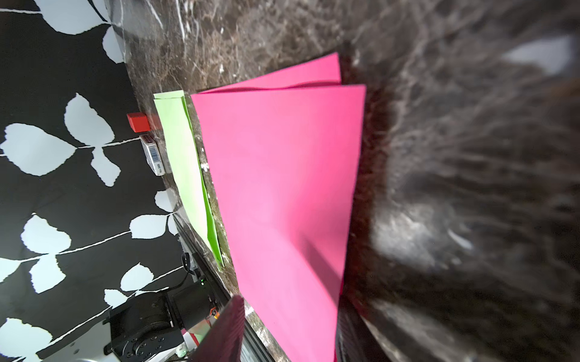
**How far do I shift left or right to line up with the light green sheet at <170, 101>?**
To be in line with the light green sheet, the fingertips should slide 5.4 inches left.

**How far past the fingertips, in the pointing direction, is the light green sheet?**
Along where the gripper points, the separation between its tips and the light green sheet is 7.4 inches.

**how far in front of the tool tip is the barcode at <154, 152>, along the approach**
Looking down the gripper's axis, the fingertips are behind the barcode at <154, 152> by 13.4 inches.

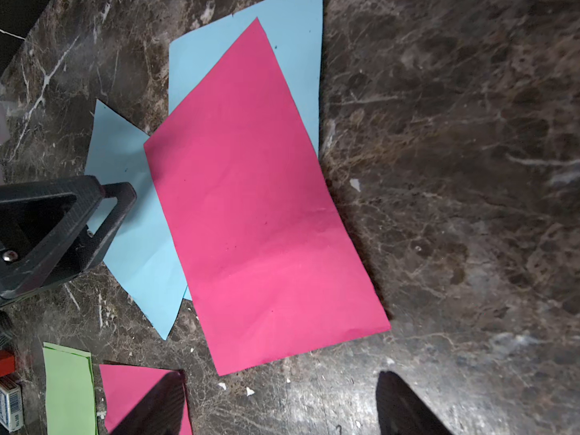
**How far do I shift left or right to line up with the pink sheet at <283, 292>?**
To be in line with the pink sheet at <283, 292>, the fingertips should slide 0.1 inches right.

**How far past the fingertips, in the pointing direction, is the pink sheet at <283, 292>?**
Along where the gripper points, the separation between its tips and the pink sheet at <283, 292> is 3.4 inches.

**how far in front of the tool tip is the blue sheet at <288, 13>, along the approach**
Looking down the gripper's axis, the fingertips are behind the blue sheet at <288, 13> by 6.0 inches.

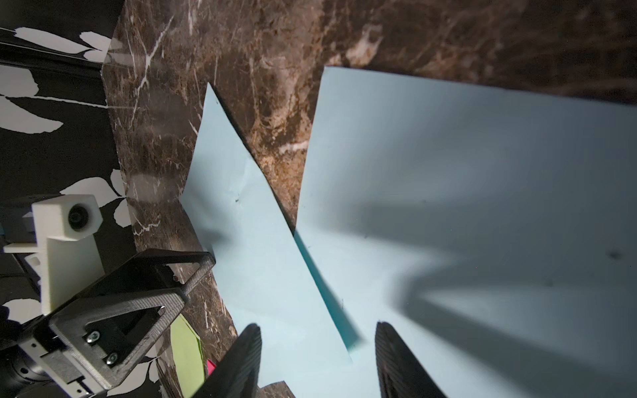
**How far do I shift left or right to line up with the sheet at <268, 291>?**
To be in line with the sheet at <268, 291>, the fingertips should slide 1.5 inches left.

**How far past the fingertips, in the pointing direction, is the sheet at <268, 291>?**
Along where the gripper points, the separation between its tips and the sheet at <268, 291> is 2.5 inches.

